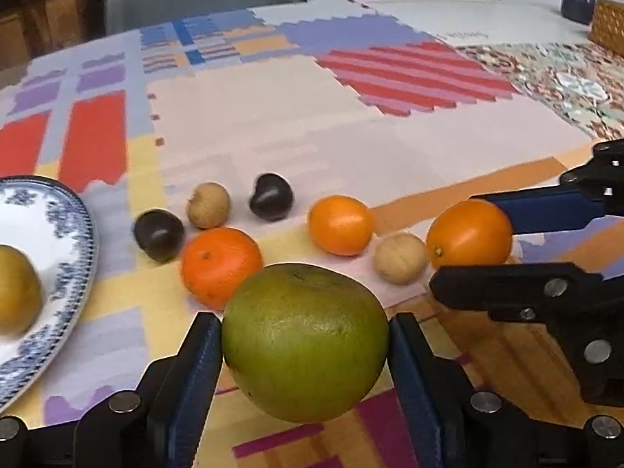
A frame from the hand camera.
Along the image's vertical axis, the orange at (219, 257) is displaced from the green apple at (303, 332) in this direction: up.
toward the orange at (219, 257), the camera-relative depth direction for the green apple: farther
